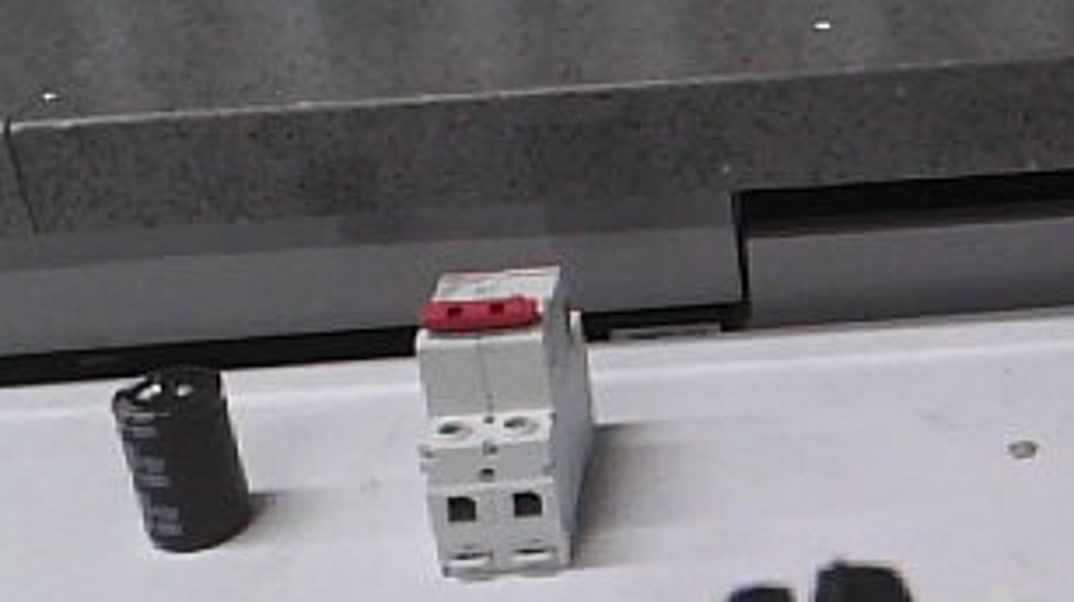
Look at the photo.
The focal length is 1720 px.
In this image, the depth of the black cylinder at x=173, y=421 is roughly 48.2 centimeters.
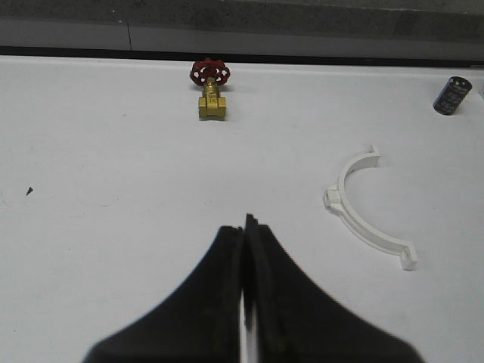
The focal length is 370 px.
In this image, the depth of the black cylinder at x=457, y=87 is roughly 48.8 centimeters.
